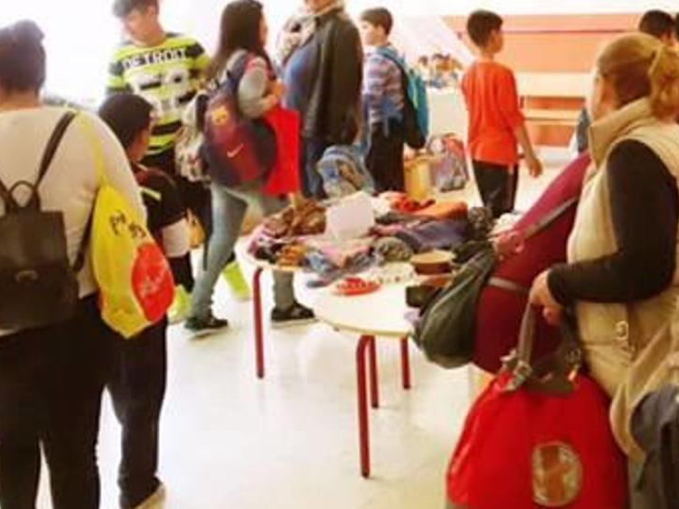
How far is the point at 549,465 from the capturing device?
216cm

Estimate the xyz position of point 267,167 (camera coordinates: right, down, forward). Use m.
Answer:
(-0.27, -0.33, 4.49)

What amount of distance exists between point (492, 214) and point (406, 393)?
76 cm

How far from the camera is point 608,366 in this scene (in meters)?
2.17

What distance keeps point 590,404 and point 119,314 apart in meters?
1.04

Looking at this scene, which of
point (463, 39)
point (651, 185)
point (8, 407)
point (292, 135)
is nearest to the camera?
point (651, 185)

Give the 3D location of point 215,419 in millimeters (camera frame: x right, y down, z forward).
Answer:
(-402, 537, 3866)

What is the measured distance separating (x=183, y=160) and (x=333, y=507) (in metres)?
1.78

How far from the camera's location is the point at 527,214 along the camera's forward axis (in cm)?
237

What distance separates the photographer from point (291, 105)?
16.0ft

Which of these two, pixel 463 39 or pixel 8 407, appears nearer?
pixel 8 407

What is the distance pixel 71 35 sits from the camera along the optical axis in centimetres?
635

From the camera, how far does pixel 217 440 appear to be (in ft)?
12.1

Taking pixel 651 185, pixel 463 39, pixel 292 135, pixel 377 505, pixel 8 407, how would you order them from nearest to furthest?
pixel 651 185, pixel 8 407, pixel 377 505, pixel 292 135, pixel 463 39

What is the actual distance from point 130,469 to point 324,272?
77 cm

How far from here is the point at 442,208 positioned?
369cm

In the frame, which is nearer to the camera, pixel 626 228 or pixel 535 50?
pixel 626 228

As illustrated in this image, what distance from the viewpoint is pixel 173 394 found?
4.10 m

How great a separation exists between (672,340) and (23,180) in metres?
1.32

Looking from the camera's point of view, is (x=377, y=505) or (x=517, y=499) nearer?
(x=517, y=499)

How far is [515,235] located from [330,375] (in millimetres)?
2017

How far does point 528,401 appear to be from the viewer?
2.18 m

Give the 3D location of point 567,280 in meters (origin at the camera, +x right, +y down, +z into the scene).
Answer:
(0.41, 0.05, 2.13)
